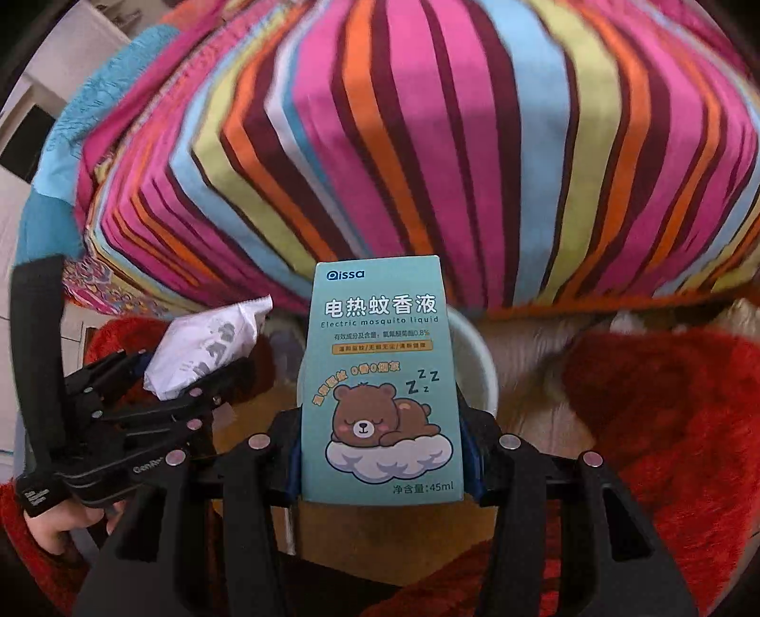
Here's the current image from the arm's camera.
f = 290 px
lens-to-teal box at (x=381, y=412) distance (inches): 3.3
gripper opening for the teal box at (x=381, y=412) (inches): 1.9
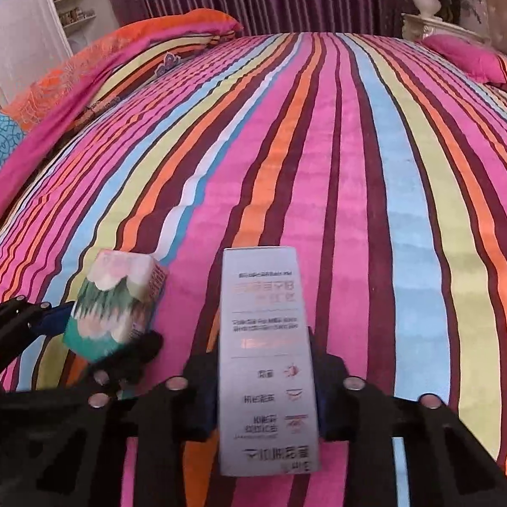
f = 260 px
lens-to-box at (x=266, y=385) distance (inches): 3.2
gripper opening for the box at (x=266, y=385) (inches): 1.3
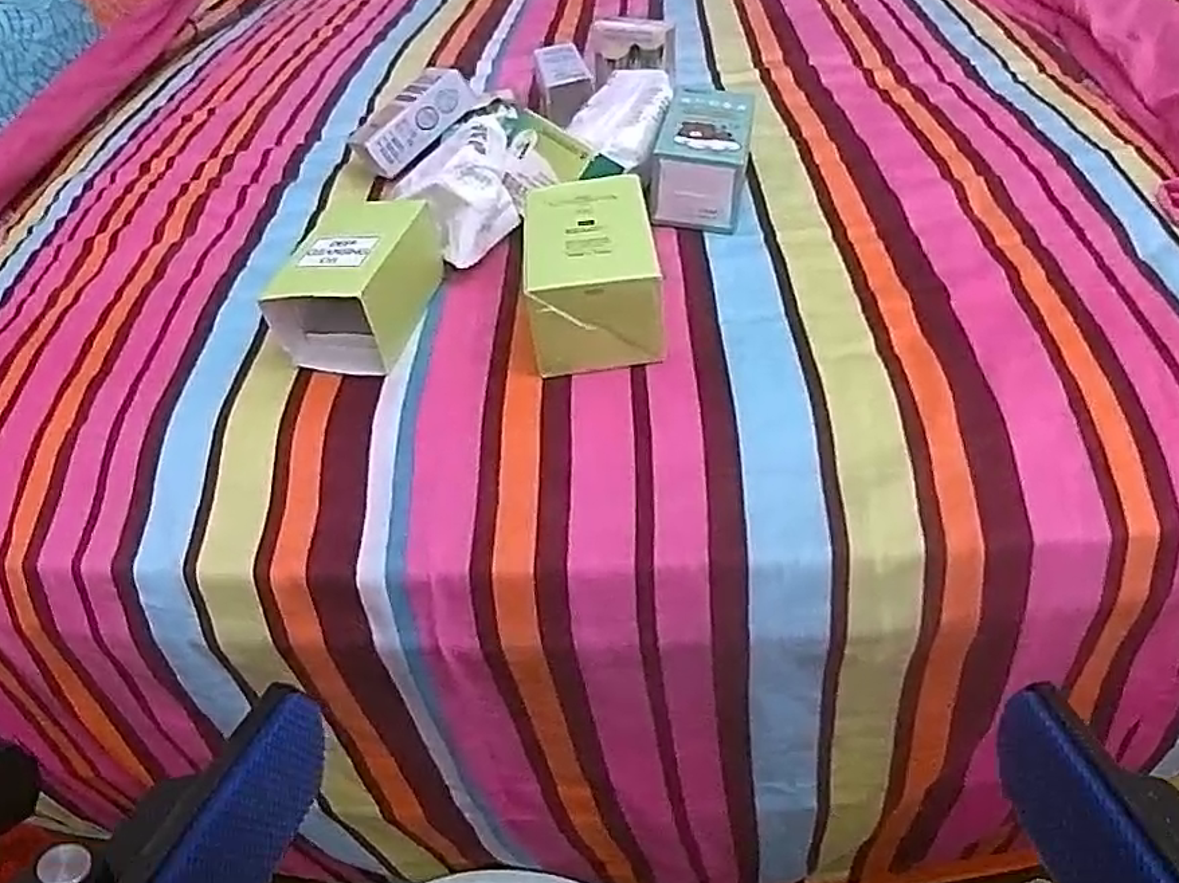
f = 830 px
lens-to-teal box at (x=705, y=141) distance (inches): 15.6
